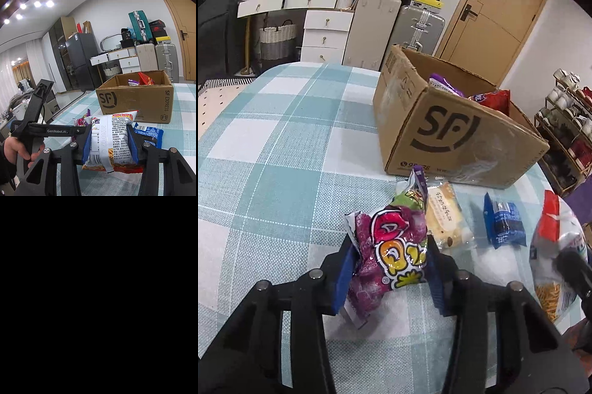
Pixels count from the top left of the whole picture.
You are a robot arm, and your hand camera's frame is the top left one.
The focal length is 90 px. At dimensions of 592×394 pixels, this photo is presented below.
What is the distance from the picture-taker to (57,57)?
2869 mm

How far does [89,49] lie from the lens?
220.0cm

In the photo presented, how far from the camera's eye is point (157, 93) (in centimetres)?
18.1

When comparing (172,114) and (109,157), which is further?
(172,114)

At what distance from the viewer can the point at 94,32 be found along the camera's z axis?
2.181m

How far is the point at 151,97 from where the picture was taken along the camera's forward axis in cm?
19.3

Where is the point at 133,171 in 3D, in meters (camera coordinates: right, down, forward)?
(0.038, 0.085, 0.075)

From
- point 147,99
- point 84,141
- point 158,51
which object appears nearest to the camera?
point 84,141

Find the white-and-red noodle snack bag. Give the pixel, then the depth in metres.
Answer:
(113, 135), 0.095 metres

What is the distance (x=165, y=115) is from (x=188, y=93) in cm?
25.1

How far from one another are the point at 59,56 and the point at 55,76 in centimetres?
90.4

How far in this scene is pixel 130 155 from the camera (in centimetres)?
7.8

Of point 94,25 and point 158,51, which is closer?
point 158,51

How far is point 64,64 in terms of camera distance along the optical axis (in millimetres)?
2842

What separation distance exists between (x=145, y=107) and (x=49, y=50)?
393.9 centimetres

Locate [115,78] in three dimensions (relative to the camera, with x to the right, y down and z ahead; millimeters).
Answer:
(69, -81, 374)

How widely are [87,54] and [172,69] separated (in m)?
1.947

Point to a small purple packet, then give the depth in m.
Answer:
(133, 82), 0.306 m

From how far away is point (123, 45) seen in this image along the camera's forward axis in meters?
1.622

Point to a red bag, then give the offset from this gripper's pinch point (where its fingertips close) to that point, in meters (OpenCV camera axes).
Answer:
[146, 79], offset (0.118, -0.100, 0.109)
